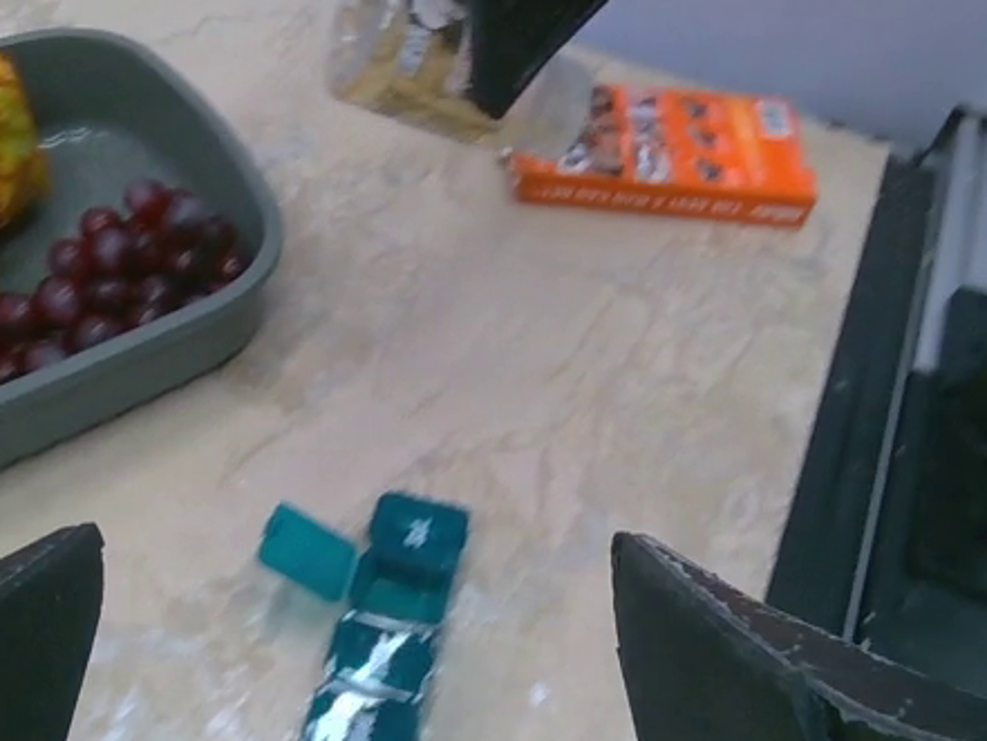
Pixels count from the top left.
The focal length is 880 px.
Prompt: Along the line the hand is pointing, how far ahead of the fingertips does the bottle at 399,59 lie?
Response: 20.6 centimeters.

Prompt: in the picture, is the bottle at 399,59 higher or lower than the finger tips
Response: Higher.

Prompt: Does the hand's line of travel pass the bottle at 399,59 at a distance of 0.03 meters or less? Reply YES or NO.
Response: YES.

